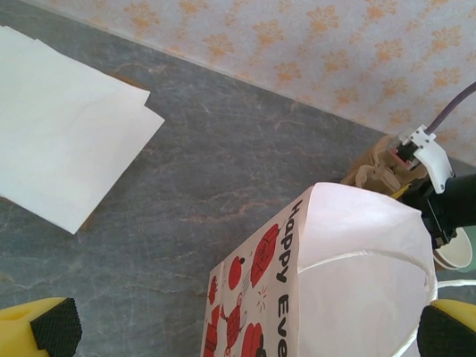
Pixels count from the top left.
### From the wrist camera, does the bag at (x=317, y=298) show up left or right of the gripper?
right

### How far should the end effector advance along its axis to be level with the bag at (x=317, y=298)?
10.5 centimetres

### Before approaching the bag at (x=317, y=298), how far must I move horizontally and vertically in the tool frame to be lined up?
4.4 centimetres to the right; 9.4 centimetres down

